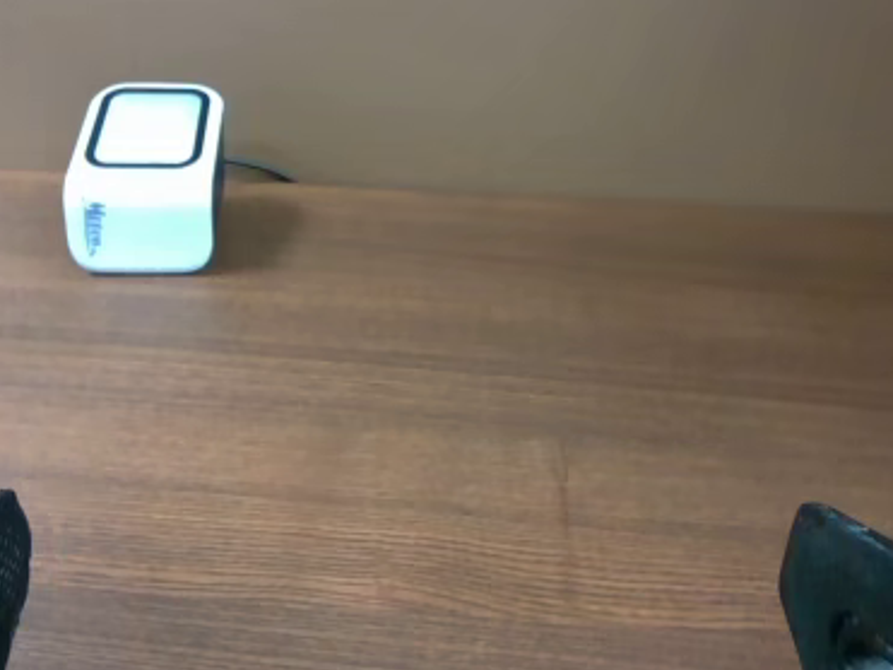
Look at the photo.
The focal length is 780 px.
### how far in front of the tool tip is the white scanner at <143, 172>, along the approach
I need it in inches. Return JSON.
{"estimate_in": 15.1}

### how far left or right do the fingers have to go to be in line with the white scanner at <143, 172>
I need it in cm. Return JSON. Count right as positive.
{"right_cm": -16.5}

